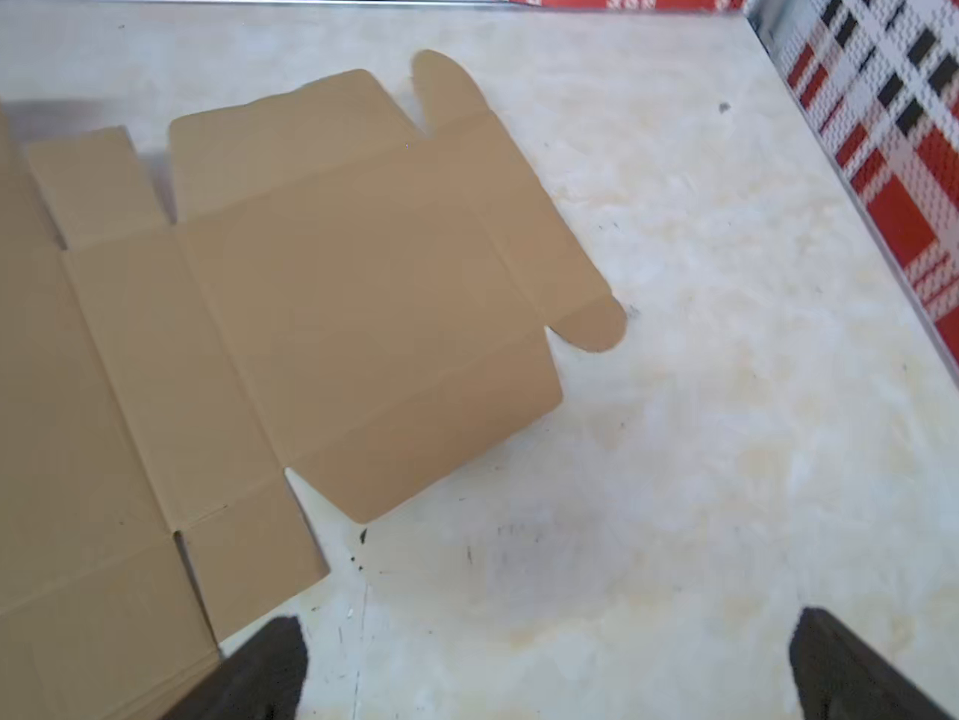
### What is the Euclidean distance from the gripper fingertips to the cardboard near column 83, row 370?
281 mm

